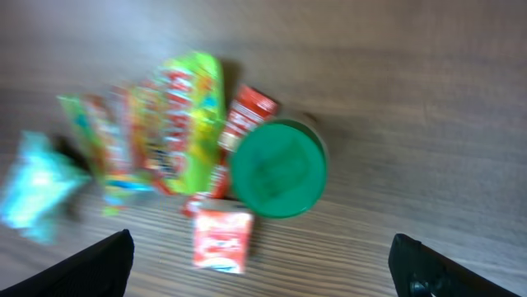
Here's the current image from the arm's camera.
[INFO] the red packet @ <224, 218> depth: 250mm
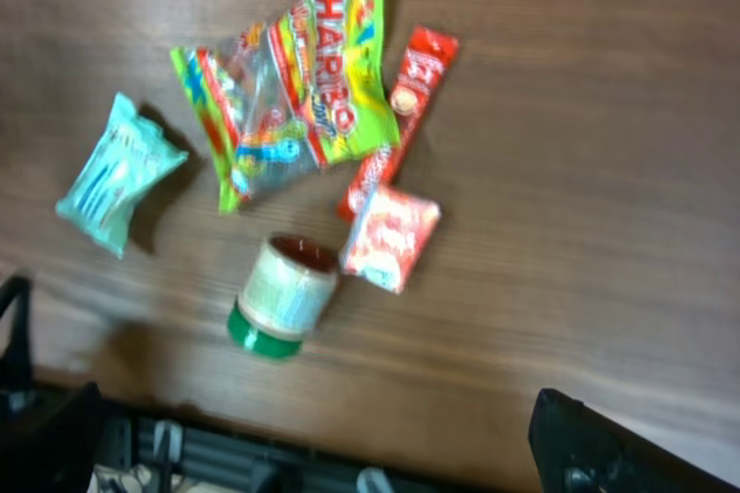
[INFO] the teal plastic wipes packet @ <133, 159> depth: 371mm
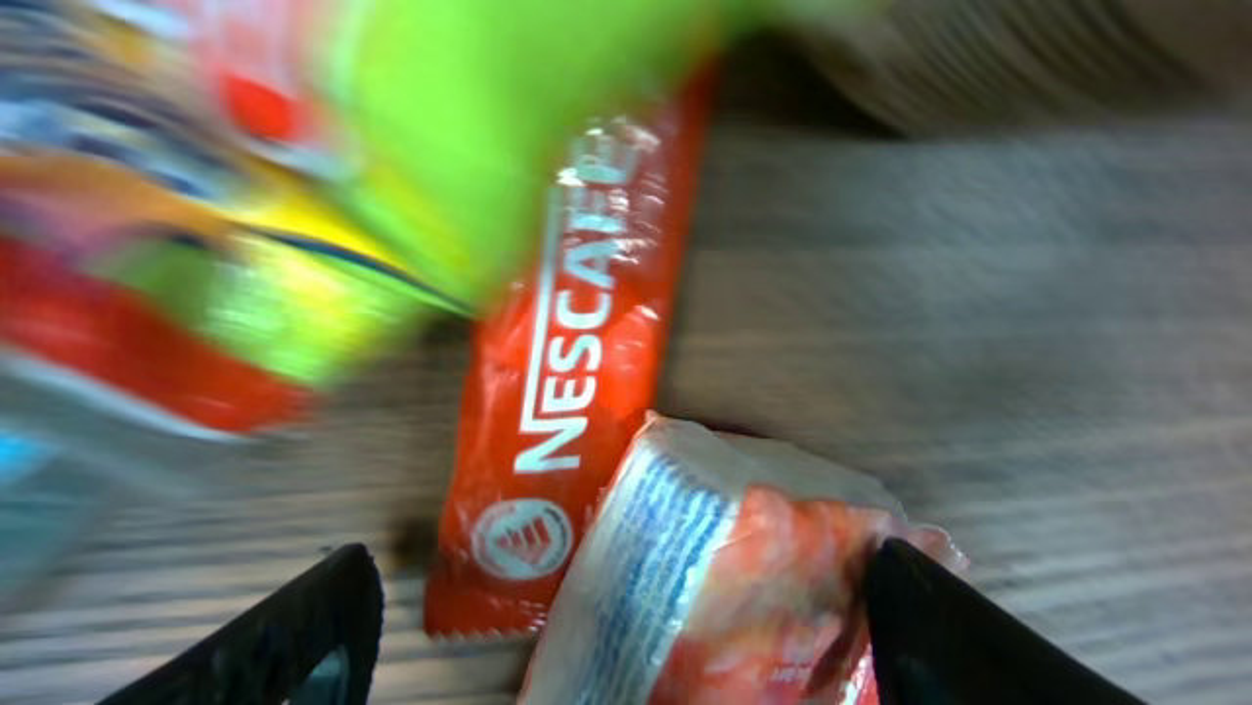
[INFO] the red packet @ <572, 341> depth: 93mm
